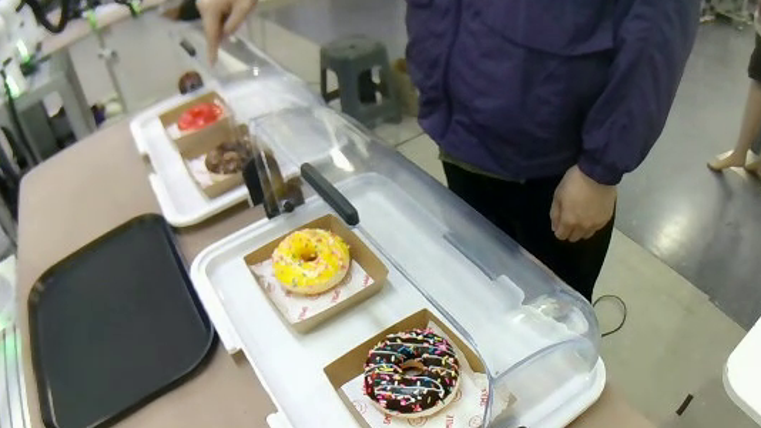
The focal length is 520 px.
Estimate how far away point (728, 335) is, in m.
1.64
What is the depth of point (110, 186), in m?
0.79
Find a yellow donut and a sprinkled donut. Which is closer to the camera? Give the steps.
Yellow donut: pixel (311, 258), depth ≈ 61.2 cm
Sprinkled donut: pixel (412, 375), depth ≈ 48.2 cm
Compare the depths: 48.2 < 61.2
Answer: sprinkled donut
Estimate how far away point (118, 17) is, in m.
1.72
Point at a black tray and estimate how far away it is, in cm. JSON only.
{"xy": [120, 325], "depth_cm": 57.4}
